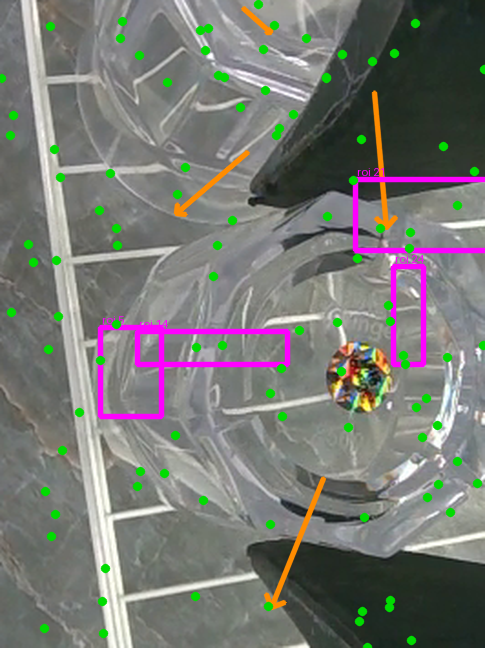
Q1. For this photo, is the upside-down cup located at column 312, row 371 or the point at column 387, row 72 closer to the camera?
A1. The point at column 387, row 72.

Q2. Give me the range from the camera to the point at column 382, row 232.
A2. 13.4cm.

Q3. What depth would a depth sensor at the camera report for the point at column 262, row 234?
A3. 13.2cm.

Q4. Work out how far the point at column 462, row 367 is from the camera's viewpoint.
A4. 13.9cm.

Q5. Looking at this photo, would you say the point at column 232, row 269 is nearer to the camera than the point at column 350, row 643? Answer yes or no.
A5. No.

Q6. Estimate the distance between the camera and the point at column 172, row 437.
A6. 14.0cm.

